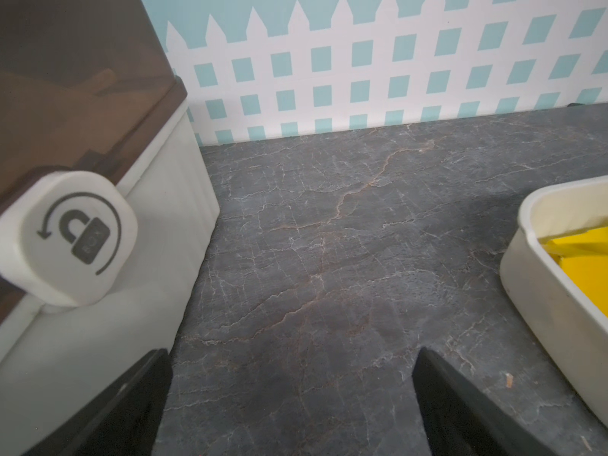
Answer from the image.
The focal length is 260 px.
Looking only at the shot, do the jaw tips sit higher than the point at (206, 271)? No.
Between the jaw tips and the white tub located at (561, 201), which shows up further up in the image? In the image, the white tub located at (561, 201) appears further up.
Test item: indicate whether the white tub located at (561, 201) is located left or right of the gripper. From what I can see, right.
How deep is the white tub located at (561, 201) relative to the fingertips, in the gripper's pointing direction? The white tub located at (561, 201) is 116 mm ahead.
